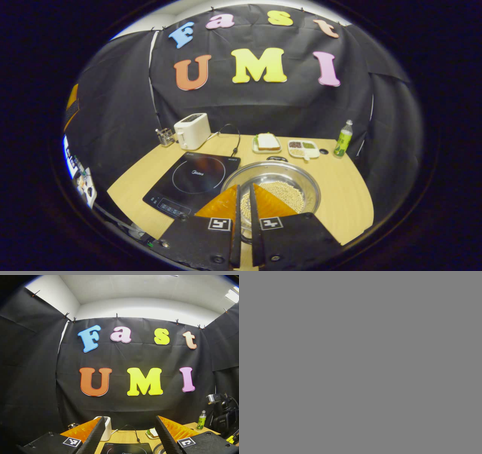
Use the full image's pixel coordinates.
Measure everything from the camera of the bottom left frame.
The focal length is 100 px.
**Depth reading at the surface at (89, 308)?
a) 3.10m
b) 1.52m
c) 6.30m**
b

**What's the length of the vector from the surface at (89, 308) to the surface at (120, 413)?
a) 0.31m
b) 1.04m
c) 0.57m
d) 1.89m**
d

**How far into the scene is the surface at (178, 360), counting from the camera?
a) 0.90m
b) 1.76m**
a

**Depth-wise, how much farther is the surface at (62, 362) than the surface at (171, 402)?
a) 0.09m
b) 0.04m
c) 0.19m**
c

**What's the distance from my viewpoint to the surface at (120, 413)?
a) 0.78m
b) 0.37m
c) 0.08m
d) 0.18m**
a

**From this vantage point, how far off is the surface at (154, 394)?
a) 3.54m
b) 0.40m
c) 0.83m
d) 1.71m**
c

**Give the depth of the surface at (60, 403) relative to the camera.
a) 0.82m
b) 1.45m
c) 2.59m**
a

